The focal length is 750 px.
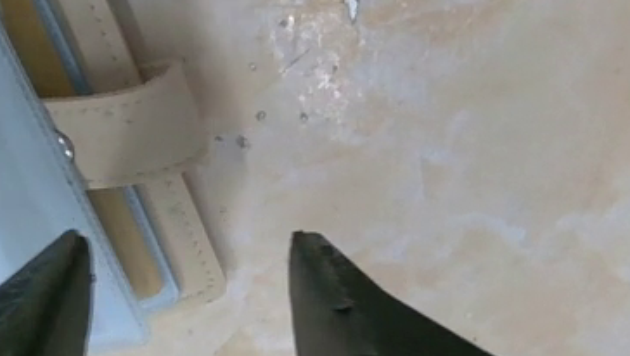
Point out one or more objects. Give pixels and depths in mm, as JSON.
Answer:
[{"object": "tan-gold card", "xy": [26, 23], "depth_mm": 148}]

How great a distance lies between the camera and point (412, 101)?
0.180 meters

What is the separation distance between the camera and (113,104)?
5.95 inches

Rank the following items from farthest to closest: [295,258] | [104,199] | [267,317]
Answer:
[267,317] → [104,199] → [295,258]

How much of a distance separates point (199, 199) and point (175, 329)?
40 millimetres

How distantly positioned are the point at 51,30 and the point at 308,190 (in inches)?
2.85

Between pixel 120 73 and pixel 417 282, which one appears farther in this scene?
pixel 417 282

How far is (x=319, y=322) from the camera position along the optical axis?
0.116 m

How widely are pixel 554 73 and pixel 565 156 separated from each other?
0.079ft

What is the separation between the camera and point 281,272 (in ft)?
0.639

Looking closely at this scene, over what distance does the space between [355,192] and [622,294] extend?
91 millimetres

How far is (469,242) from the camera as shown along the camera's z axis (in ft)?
0.672

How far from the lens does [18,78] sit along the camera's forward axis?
14.7 cm

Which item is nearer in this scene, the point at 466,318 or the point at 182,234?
the point at 182,234

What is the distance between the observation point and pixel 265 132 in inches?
6.88

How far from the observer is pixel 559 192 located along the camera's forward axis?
204 mm

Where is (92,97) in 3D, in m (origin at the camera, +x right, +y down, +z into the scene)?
(-0.046, -0.017, 0.150)

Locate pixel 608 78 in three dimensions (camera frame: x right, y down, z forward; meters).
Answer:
(0.070, -0.024, 0.190)
